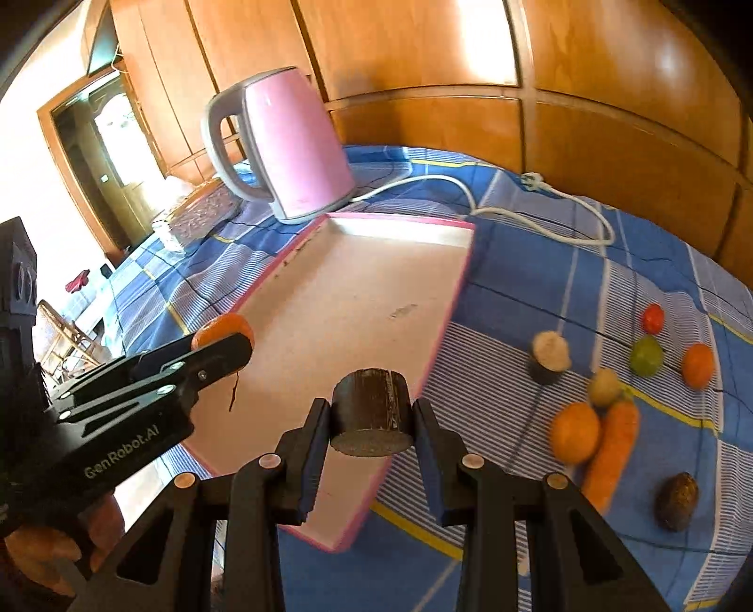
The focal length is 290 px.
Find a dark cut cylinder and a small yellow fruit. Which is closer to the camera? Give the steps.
Dark cut cylinder: pixel (372, 417), depth ≈ 10.3 cm
Small yellow fruit: pixel (605, 387), depth ≈ 14.8 cm
Compare the depths: 10.3 < 14.8
Closer: dark cut cylinder
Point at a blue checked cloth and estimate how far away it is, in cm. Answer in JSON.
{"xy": [529, 283], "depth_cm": 24.4}
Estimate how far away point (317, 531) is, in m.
0.14
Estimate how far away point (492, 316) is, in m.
0.23
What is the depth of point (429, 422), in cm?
10.0
